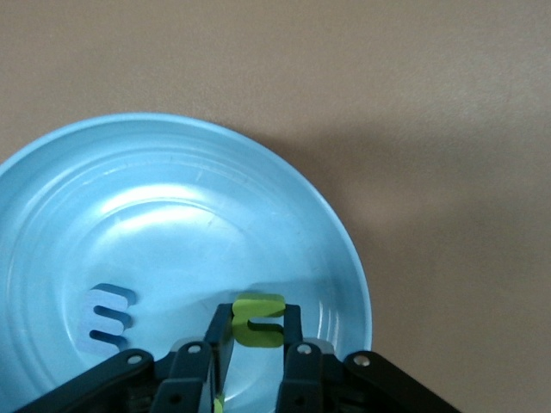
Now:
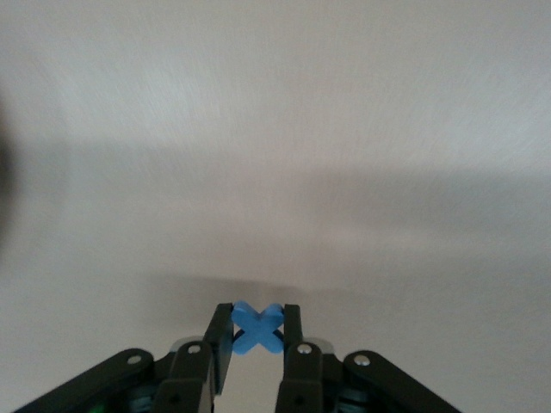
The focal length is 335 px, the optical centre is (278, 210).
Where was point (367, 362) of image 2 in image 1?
on the gripper
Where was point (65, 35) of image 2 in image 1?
[415, 119]
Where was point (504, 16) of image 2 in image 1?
out of view
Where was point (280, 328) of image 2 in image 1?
moved
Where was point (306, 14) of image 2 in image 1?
out of view
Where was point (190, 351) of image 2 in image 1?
on the gripper
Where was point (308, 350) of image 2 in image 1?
on the gripper
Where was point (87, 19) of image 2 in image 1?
[438, 95]
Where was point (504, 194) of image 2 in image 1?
out of view
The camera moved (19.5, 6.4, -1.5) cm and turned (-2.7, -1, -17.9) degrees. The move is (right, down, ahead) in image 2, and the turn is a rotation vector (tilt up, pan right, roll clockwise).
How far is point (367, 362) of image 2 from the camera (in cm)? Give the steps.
Match in image 1: it moves with the camera, so can't triangulate
Depth by eye ≈ 10.8 cm
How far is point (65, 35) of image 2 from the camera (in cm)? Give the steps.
Match in image 1: (415, 119)
Lens distortion: small
Corrected for the turn = (415, 119) rotated by (2.7, 1, 17.9) degrees = (448, 150)
Shift in x = 448 - 65 = 383 px
Pixels from centre = 448 - 278 = 170 px
Depth = (focal length × move right - pixels from centre × move ahead) / shift = (335 × 19.5 - 170 × (-1.5)) / 383 = (6532.5 - (-255)) / 383 = 6787.5 / 383 = 17.7 cm
